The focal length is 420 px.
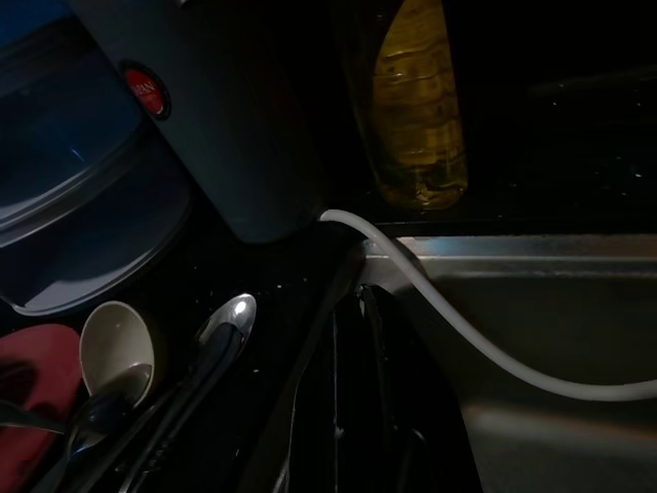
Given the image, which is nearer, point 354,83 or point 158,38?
point 158,38

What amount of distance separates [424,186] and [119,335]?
253mm

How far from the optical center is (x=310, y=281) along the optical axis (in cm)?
31.9

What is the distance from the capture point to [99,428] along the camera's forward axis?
0.835 feet

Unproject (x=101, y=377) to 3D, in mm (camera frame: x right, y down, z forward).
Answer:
(-158, 96, 284)

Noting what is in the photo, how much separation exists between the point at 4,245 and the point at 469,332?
383 mm

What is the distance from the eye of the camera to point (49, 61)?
0.326 metres

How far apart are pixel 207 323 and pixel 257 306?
3.7 centimetres

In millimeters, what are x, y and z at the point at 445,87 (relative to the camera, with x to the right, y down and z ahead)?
(79, -103, 281)

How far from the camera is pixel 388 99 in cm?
30.6

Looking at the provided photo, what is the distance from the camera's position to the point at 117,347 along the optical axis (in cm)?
28.5

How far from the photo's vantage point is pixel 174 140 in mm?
320

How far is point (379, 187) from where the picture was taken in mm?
364

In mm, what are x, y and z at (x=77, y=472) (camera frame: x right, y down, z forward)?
(-146, 136, 238)

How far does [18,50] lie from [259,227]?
8.71 inches

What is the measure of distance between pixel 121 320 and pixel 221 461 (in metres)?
0.116

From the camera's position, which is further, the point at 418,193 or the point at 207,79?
the point at 418,193

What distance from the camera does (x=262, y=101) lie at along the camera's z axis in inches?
11.79

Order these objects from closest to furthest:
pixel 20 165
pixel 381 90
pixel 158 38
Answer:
pixel 158 38
pixel 381 90
pixel 20 165

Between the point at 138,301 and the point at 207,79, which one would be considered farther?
the point at 138,301

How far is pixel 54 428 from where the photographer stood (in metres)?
0.267

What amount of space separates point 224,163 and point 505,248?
22.1 cm

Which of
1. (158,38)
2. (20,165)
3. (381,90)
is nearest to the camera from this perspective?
(158,38)
